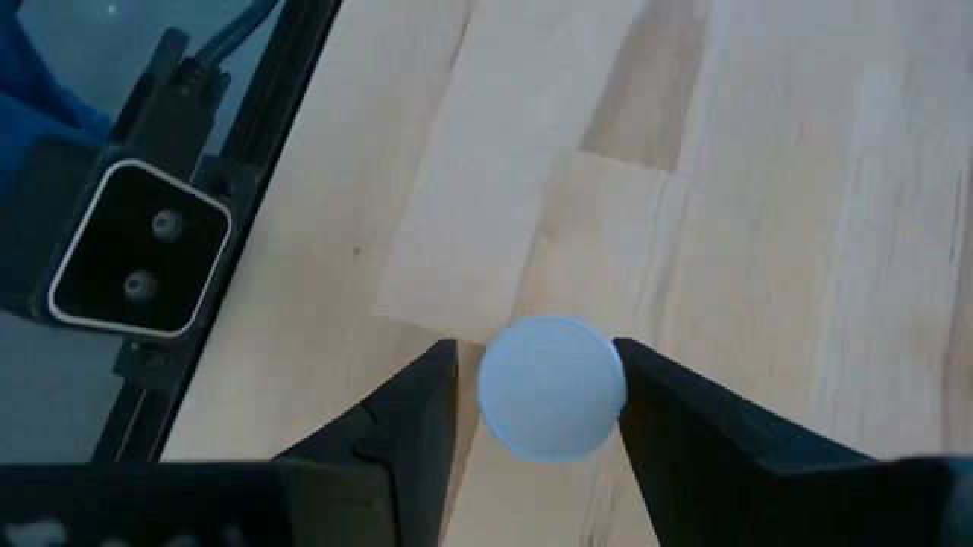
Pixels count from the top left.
(1) Say whether the white cap at (551, 385) is less than 44 mm from the pincer tips. (Y/N)
Solution: Y
